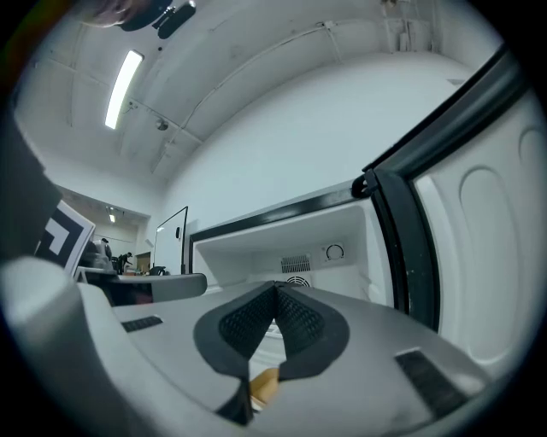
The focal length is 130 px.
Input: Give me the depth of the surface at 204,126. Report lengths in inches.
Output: 60.5 inches
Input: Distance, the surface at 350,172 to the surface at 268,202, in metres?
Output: 0.494 metres
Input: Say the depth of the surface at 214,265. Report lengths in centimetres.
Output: 32.7 centimetres
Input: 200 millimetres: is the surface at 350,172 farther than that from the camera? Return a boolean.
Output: True
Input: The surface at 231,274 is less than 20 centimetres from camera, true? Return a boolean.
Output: False
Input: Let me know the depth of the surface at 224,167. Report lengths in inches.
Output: 45.2 inches
